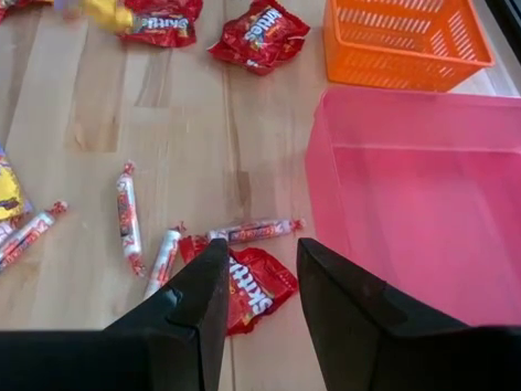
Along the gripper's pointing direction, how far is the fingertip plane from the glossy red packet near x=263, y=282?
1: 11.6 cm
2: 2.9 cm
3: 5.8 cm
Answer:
1
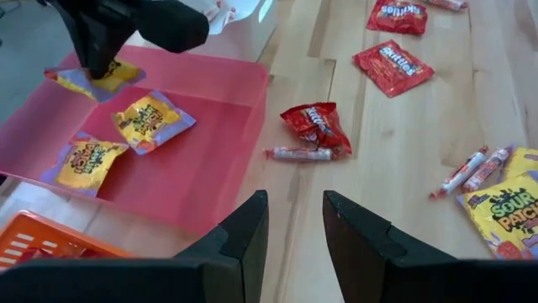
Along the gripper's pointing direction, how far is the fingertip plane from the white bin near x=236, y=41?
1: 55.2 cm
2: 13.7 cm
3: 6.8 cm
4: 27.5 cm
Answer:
4
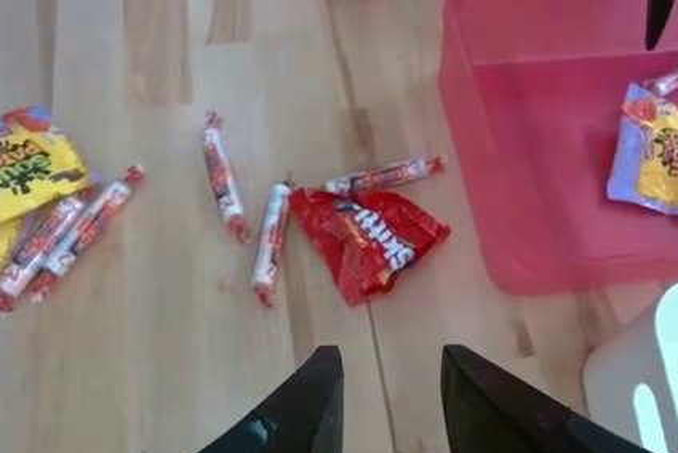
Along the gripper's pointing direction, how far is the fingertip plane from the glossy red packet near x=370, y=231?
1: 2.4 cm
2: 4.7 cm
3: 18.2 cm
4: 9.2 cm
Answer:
3
